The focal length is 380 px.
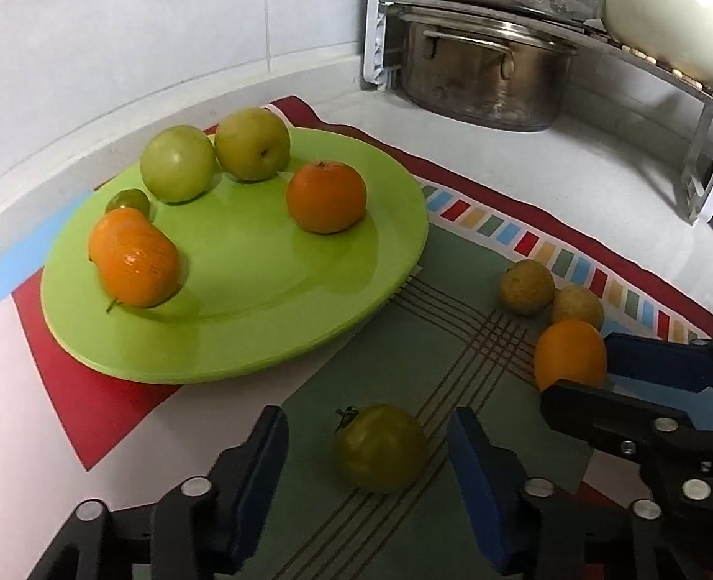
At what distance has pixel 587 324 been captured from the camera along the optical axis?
0.435ft

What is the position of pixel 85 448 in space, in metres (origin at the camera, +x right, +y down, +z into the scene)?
(-0.111, 0.061, 0.116)

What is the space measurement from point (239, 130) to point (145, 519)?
21.2 centimetres

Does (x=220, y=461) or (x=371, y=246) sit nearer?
(x=220, y=461)

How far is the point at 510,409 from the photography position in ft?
0.446

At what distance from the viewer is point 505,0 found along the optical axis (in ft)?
0.878

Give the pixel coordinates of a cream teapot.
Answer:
(676, 7)

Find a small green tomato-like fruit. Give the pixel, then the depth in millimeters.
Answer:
(381, 447), 103 millimeters

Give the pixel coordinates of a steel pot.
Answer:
(484, 76)

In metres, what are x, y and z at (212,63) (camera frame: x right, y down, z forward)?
(-0.127, -0.201, 0.277)

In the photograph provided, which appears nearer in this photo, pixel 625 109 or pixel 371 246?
pixel 371 246

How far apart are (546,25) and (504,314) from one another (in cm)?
27.9

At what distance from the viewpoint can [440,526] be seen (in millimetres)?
105

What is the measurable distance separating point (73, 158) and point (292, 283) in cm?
20.6

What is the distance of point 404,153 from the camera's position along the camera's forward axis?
28.6cm

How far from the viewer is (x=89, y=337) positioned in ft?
0.438

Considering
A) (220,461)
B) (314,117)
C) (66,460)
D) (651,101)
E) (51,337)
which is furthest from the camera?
(651,101)

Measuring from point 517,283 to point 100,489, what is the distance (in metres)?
0.193

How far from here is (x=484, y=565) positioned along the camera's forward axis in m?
0.094

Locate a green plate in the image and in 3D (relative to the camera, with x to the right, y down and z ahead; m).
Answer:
(272, 324), at (-0.033, 0.013, 0.146)

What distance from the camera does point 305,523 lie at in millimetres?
106
